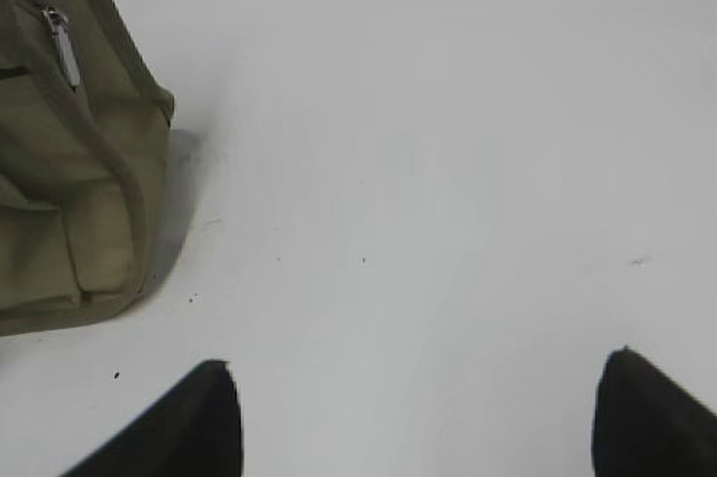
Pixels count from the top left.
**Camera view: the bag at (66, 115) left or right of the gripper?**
Left, that's it.

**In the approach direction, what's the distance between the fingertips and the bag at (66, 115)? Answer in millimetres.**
Approximately 228 mm.

